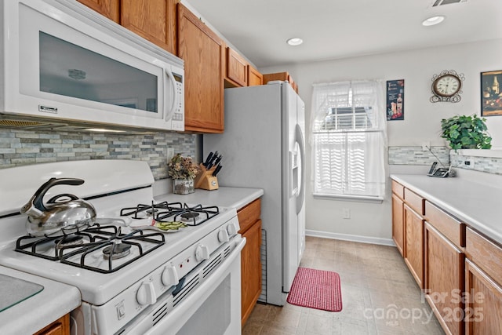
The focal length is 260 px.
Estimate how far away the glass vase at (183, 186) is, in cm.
185.2
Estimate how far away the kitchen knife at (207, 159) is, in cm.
213.5
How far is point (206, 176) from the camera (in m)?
2.039
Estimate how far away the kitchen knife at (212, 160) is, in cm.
211.6
